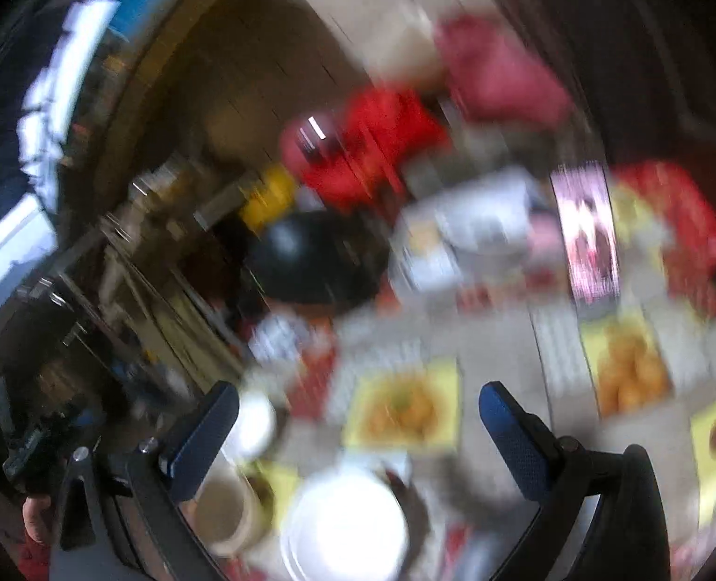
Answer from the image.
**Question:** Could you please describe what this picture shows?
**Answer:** A blurry, tilted view past two dark gripper fingers shows a cluttered table with white dishes, a dark rounded pan, a lit phone screen and red items on a cover printed with food pictures.

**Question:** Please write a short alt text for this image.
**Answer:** Blurred view from a gripper over a cluttered table with dishes, a dark pan and a lit phone.

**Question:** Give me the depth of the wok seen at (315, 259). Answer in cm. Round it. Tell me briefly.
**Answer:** Around 50 centimetres.

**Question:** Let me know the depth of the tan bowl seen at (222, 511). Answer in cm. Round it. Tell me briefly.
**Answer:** Looks like 32 centimetres.

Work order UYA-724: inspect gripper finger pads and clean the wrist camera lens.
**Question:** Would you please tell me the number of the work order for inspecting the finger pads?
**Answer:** The work order number is UYA-724.

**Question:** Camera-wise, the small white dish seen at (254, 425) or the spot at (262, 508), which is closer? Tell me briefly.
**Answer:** Looks like the spot at (262, 508).

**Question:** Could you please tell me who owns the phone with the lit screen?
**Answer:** I'm afraid the photo can't tell me who owns the phone.

